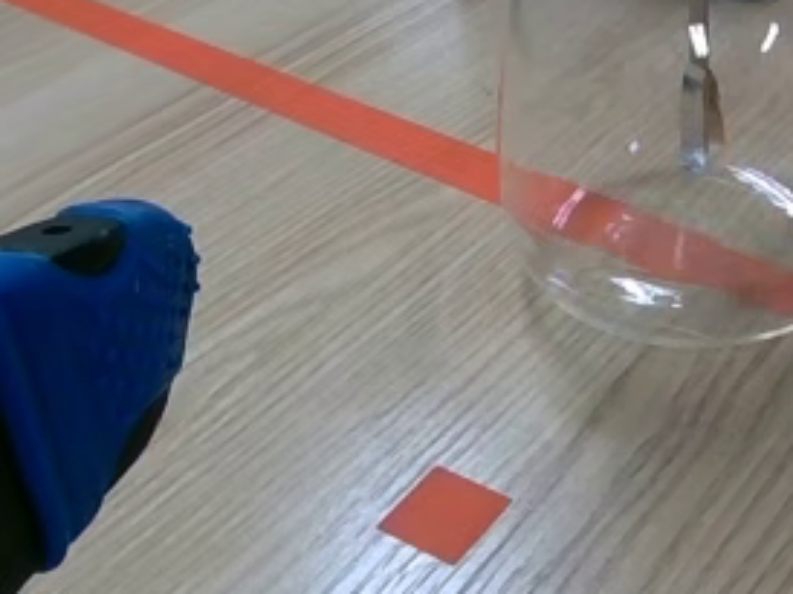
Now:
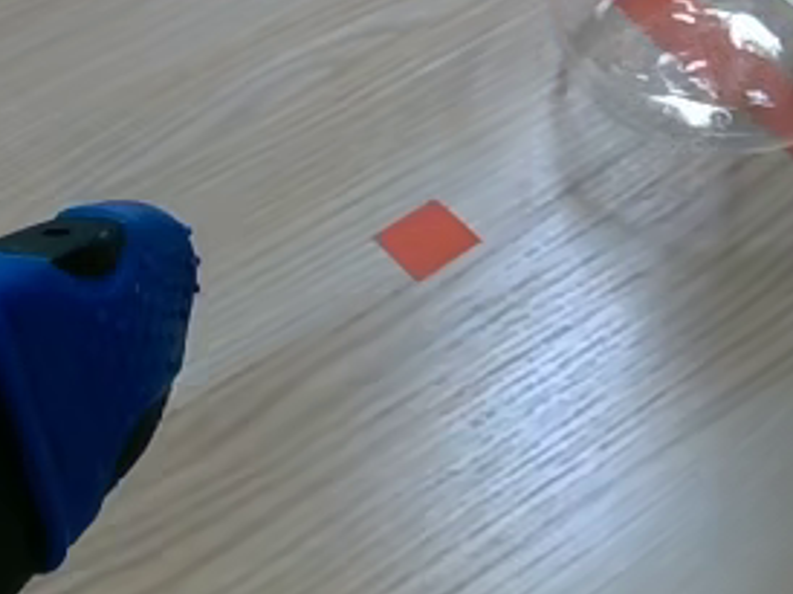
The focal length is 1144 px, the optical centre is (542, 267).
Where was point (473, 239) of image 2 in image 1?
[501, 500]
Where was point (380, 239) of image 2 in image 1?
[387, 526]
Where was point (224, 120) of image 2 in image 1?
hidden
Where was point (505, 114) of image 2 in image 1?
[480, 359]
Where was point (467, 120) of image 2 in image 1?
[439, 374]
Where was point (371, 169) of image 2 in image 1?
[345, 450]
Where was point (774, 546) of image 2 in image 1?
out of view
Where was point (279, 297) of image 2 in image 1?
out of view
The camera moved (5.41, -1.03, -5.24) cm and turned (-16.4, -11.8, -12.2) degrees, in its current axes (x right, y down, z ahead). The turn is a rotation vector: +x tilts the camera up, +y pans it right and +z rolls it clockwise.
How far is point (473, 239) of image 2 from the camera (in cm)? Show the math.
Same point in image 1: (501, 500)
Lens distortion: small
With the camera's turn undone = (501, 500) rotated by (16.4, 11.8, 12.2) degrees = (724, 183)
Parallax in x = 724 − 473 = 251 px
Pixels from centre = 724 − 542 = 182 px
Depth = (focal length × move right − pixels from centre × move ahead) ÷ parallax = (1144 × 5.41 − 182 × (-5.24)) ÷ 251 = (6189.04 − (-953.68)) ÷ 251 = 7142.72 ÷ 251 = 28.5 cm
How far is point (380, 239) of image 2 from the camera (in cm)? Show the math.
Same point in image 1: (387, 526)
Lens distortion: small
With the camera's turn undone = (387, 526) rotated by (16.4, 11.8, 12.2) degrees = (609, 182)
Parallax in x = 609 − 380 = 229 px
Pixels from centre = 609 − 542 = 67 px
Depth = (focal length × move right − pixels from centre × move ahead) ÷ parallax = (1144 × 5.41 − 67 × (-5.24)) ÷ 229 = (6189.04 − (-351.08)) ÷ 229 = 6540.12 ÷ 229 = 28.6 cm
